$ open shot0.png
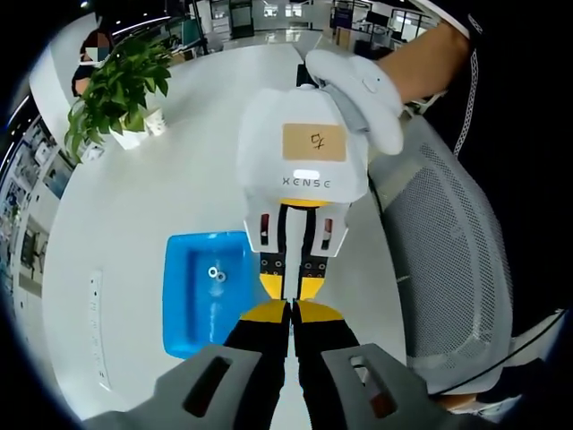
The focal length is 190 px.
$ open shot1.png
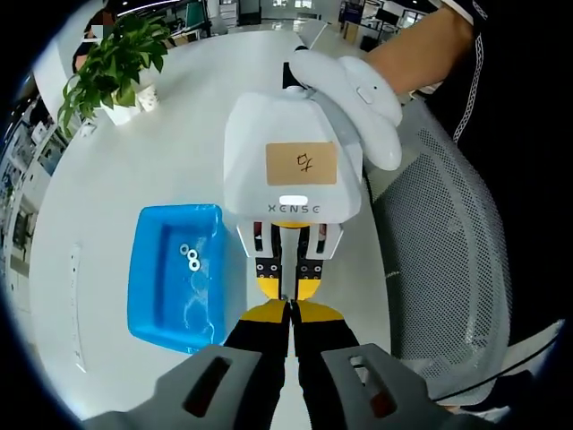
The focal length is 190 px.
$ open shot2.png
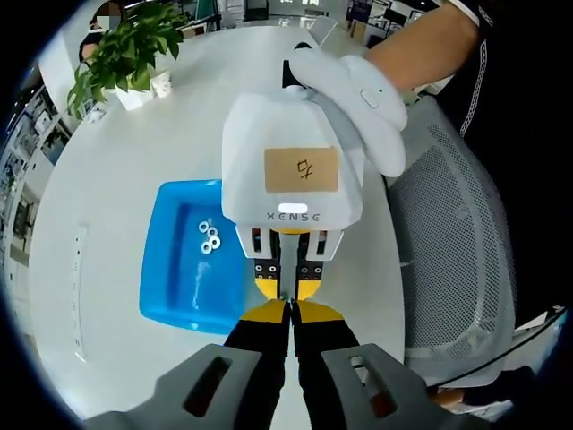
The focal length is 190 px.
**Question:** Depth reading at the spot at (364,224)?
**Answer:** 257 millimeters

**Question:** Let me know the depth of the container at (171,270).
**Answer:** 205 millimeters

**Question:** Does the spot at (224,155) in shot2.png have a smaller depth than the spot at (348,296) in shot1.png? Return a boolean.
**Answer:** true

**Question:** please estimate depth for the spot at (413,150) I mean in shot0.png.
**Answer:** 264 millimeters

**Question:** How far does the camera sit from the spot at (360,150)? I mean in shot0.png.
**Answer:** 85 millimeters

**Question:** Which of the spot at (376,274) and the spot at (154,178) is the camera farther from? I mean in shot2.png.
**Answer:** the spot at (154,178)

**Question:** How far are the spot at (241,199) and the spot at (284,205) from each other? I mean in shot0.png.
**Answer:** 186 millimeters

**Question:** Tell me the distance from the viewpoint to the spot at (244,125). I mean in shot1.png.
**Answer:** 69 millimeters

